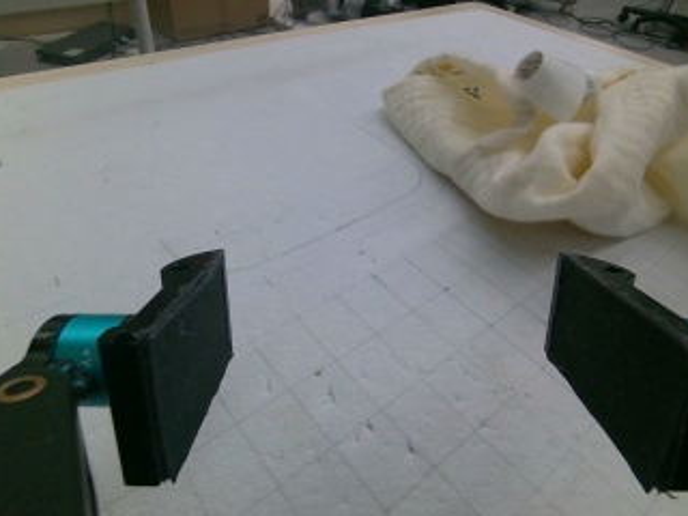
If I'm looking through this camera, how far away is the spot at pixel <239, 428>?
A) 3.9 inches
B) 5.7 inches
B)
Give the 3D distance separating the cloth seen at <585, 151> and the spot at pixel <422, 276>.
A) 2.5 inches
B) 3.8 inches
C) 1.6 inches
B)
The cloth seen at <585, 151> is how far from the camera?
A) 8.5 inches
B) 4.4 inches
C) 16.2 inches
A)
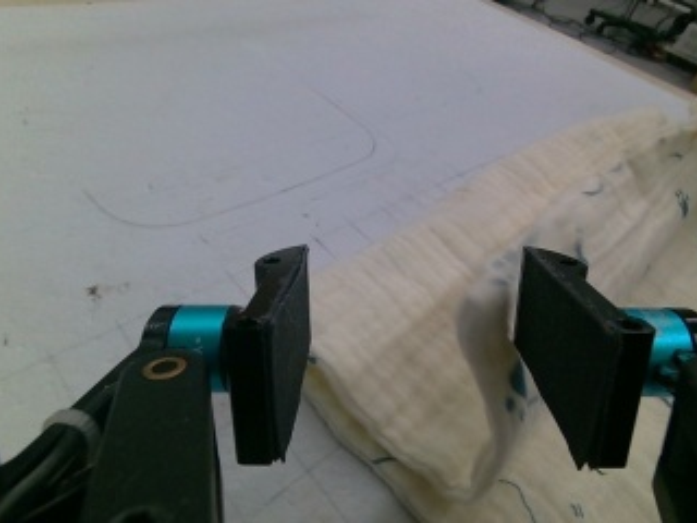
If I'm looking through this camera, how far away is the cloth seen at <430, 358>?
A) 3.5 inches
B) 5.9 inches
B)
Give the 3D distance separating the spot at pixel <630, 53> and the cloth seen at <430, 358>.
A) 137.0 inches
B) 74.7 inches
A)
The spot at pixel <508, 484> is how far from the camera?
A) 8.2 inches
B) 4.8 inches
C) 14.0 inches
D) 2.8 inches
B)
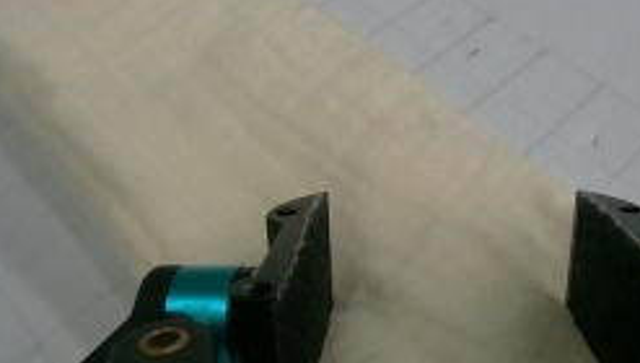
If I'm looking through this camera, how far away is the cloth seen at <234, 102>?
A) 2.9 inches
B) 5.9 inches
B)
Give the 3D distance separating the cloth seen at <234, 102> and the spot at pixel <296, 138>.
A) 0.2 inches
B) 0.8 inches
C) 0.4 inches
D) 0.1 inches
B)
The spot at pixel <548, 270> is how far from the camera?
A) 1.9 inches
B) 1.0 inches
C) 7.4 inches
D) 3.8 inches
D)
